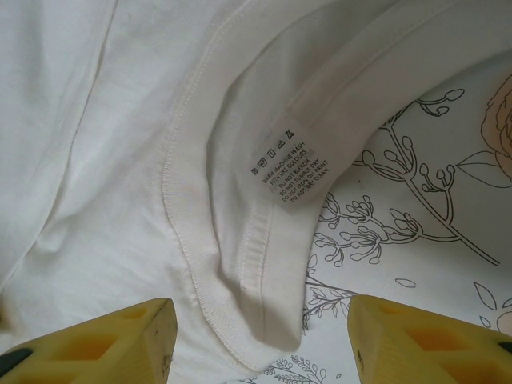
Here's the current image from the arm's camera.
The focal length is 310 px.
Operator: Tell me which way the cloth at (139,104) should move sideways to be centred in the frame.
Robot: right
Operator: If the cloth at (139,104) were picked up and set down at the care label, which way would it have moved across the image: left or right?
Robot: right
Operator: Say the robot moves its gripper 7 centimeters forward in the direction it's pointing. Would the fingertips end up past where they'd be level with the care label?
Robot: yes
